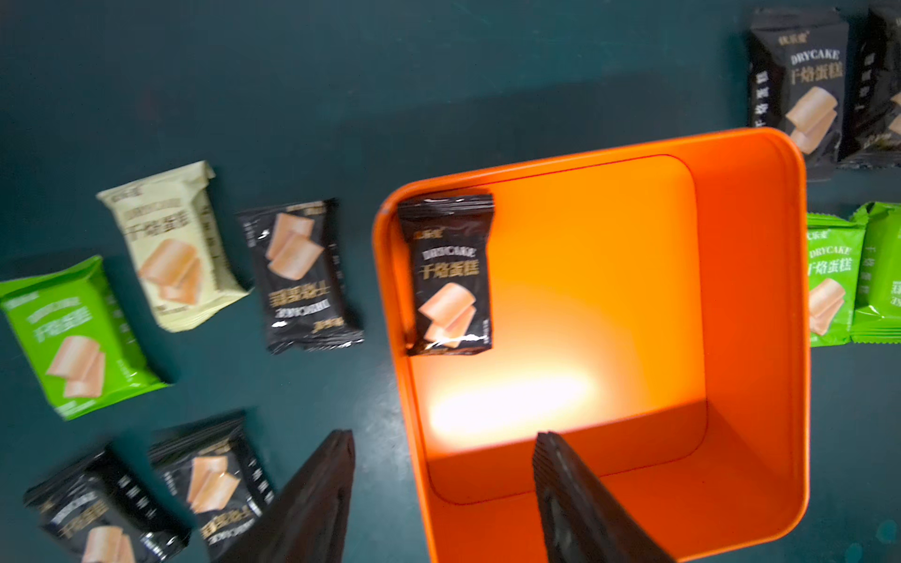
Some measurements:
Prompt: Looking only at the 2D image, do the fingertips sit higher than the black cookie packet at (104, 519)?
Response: Yes.

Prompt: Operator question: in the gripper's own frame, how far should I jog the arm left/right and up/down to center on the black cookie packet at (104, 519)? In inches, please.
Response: It's 7.5 inches to the left and 4.1 inches down.

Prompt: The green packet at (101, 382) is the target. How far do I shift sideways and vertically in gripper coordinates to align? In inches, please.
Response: To center the green packet at (101, 382) on the tool axis, the gripper moves 7.2 inches to the left and 1.4 inches down.

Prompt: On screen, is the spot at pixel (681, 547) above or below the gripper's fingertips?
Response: In the photo, the spot at pixel (681, 547) is below the gripper's fingertips.

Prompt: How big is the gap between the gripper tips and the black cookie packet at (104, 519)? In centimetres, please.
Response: approx 22.0 centimetres

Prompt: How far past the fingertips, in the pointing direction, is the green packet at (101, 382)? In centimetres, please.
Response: That'd be 6.3 centimetres.

